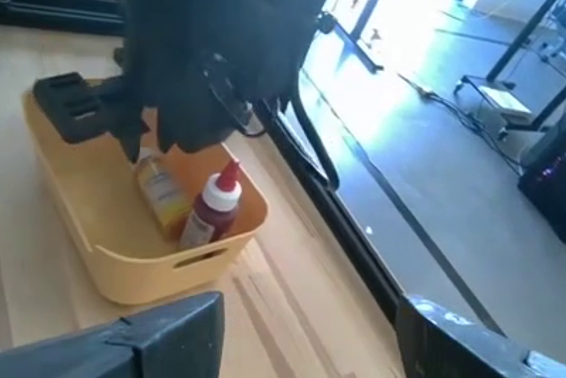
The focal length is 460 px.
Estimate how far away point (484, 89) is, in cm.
311.3
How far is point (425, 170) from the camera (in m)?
2.429
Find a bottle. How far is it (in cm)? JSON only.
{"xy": [210, 222], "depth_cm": 35.4}
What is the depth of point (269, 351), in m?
0.383
